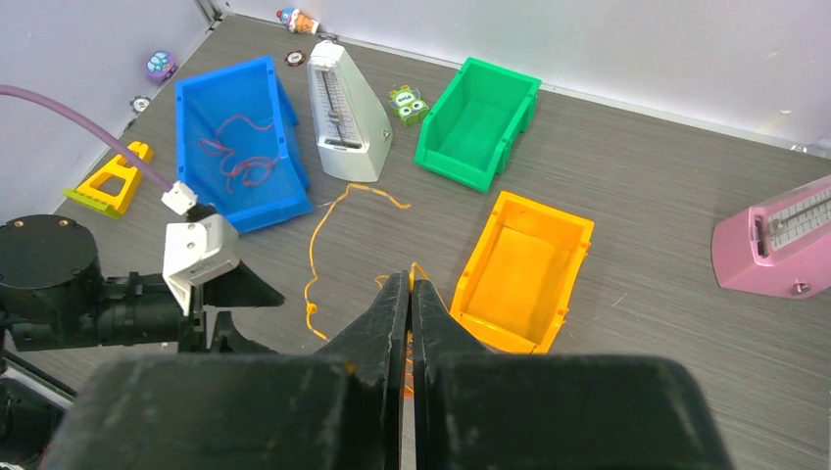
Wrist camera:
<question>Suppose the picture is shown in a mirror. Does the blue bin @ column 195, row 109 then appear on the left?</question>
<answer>no</answer>
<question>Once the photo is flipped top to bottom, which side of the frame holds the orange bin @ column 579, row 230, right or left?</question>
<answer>right</answer>
